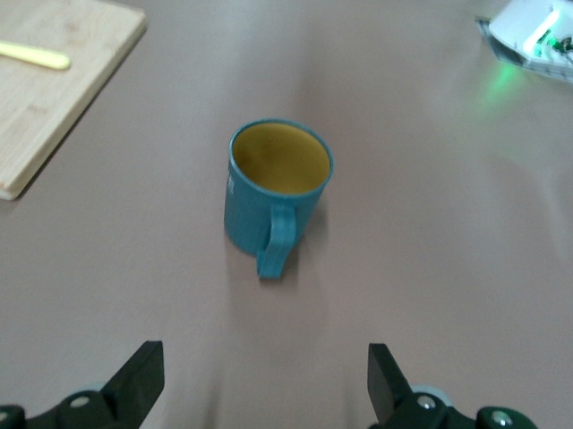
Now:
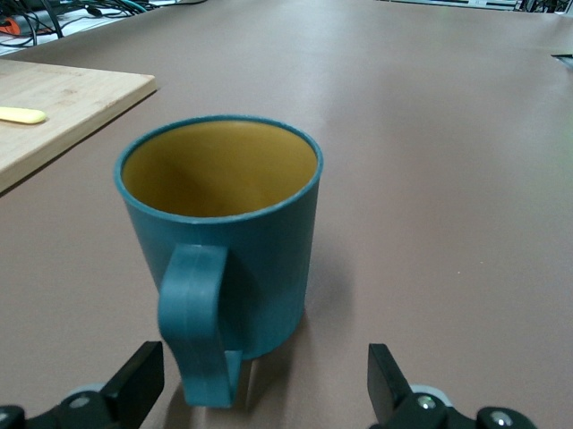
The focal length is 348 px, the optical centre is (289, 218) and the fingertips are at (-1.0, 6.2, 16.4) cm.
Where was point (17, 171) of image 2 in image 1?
[71, 119]
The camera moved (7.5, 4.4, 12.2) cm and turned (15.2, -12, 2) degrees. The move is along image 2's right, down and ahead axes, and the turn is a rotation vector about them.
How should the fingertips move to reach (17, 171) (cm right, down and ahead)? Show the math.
In image 1: (71, 119)
Lens distortion: small
Without the rotation = (71, 119) rotated by (-15.2, 12, -2) degrees = (166, 224)
Shift in x = 166 - 17 = 149 px
Pixels from centre = 166 - 289 = -123 px
Depth = (focal length × move right - pixels from centre × move ahead) / shift = (348 × 7.5 - (-123) × 12.2) / 149 = (2610 - (-1500.6)) / 149 = 4110.6 / 149 = 27.6 cm
Right of the camera ≈ -21.8 cm
Down from the camera ≈ -3.8 cm
Offset = (right, down, depth) - fingertips = (-21.8, -3.8, 27.6) - (-1.0, 6.2, 16.4) = (-20.8, -10.0, 11.2) cm
Would the fingertips close on that exact spot? no
